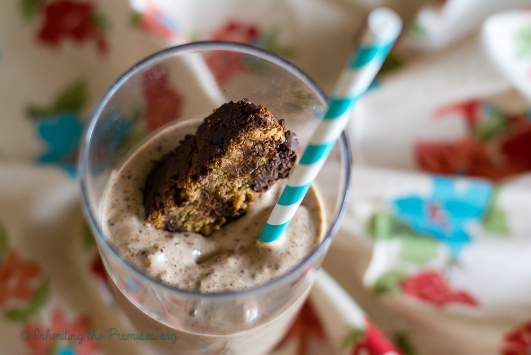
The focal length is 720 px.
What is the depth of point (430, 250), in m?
0.303
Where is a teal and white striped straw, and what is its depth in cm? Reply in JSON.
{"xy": [335, 116], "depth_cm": 18.6}
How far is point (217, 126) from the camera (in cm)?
21.1
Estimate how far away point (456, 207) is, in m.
0.311
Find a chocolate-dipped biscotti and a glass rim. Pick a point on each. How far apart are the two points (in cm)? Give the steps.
Chocolate-dipped biscotti: at (219, 169), depth: about 21.3 cm
Glass rim: at (192, 49), depth: about 23.3 cm
Offset across the image: about 4.0 cm
Depth offset = 23.3 - 21.3 = 2.0 cm
Total distance = sqrt(offset across the image^2 + depth offset^2) = sqrt(4.0^2 + 2.0^2) = 4.5 cm
